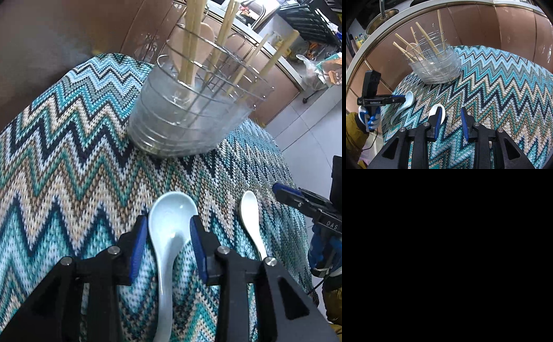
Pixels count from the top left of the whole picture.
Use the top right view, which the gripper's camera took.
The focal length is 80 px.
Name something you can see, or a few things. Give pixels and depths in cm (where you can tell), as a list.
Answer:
- zigzag cloth (495, 91): 16.7 cm
- steel sink (383, 19)

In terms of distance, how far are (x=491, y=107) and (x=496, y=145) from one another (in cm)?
10.5

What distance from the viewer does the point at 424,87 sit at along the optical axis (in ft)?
0.88

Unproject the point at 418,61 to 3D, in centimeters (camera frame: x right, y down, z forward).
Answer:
(-8.7, -7.2, 19.2)

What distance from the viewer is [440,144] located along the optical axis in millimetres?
131

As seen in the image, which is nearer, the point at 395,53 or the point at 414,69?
the point at 414,69

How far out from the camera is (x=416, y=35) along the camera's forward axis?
0.33 meters

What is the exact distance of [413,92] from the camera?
0.27 meters

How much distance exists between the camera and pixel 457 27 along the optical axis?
0.41 meters

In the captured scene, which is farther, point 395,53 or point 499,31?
point 499,31

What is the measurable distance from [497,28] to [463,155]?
1.03m

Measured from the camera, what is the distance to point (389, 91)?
1.308ft

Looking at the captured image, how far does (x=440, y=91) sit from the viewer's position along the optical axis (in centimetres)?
23.0

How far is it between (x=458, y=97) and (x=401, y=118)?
194mm

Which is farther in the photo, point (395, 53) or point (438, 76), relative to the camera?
point (395, 53)

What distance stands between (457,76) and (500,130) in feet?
0.60

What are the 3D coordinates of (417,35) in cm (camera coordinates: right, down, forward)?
(-18.1, -28.6, 33.4)

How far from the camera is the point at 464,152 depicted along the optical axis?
10.8cm
